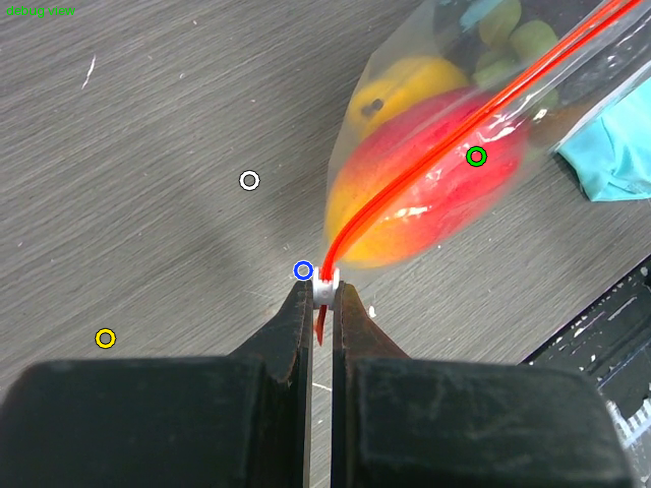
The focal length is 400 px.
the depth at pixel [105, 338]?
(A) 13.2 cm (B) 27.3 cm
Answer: B
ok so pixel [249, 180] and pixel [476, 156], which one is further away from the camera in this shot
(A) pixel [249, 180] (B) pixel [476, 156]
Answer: A
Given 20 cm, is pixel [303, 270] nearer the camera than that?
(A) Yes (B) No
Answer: B
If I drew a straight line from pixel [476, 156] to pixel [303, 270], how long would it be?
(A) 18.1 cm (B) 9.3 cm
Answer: A
